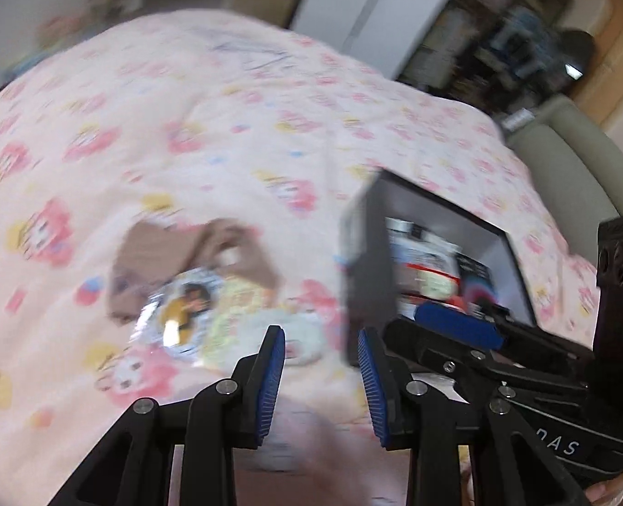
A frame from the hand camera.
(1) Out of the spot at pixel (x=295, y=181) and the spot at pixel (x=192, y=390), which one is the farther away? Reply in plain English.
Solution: Measured from the camera, the farther of the spot at pixel (x=295, y=181) and the spot at pixel (x=192, y=390) is the spot at pixel (x=295, y=181).
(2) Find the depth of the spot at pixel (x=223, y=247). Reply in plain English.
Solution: The distance between the lens and the spot at pixel (x=223, y=247) is 31.2 cm.
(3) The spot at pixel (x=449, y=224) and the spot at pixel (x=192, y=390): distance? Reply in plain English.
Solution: The segment joining the spot at pixel (x=449, y=224) and the spot at pixel (x=192, y=390) has a length of 43.9 cm.
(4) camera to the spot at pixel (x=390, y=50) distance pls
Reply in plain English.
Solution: The picture puts the spot at pixel (x=390, y=50) at a depth of 145.7 cm.
